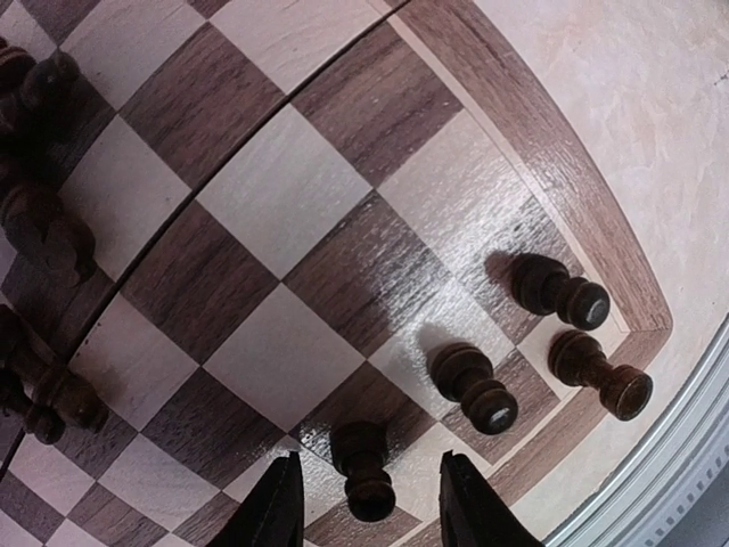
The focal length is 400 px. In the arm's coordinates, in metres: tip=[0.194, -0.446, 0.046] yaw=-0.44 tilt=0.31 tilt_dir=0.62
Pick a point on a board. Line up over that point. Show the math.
Board: at (285, 205)
Going straight down, the gripper lands at: (370, 473)
Offset right in the picture ≈ -0.017 m
Offset up in the picture ≈ 0.066 m
Picture right, in the arm's axes = (cos(yaw), sin(yaw)) = (cos(-0.44), sin(-0.44)) = (0.905, -0.426)
Picture up, in the arm's axes = (-sin(yaw), cos(yaw)) = (0.426, 0.905)
Move = offset right * picture right + offset up * picture up = -0.017 * (0.905, -0.426) + 0.066 * (0.426, 0.905) = (0.013, 0.067) m
Target = tip + move = (0.194, -0.446) + (0.013, 0.067) = (0.207, -0.379) m
Distance to move = sqrt(0.013^2 + 0.067^2) = 0.068 m
Lined up to begin with (within 0.02 m)? 0.068 >= 0.02, so no
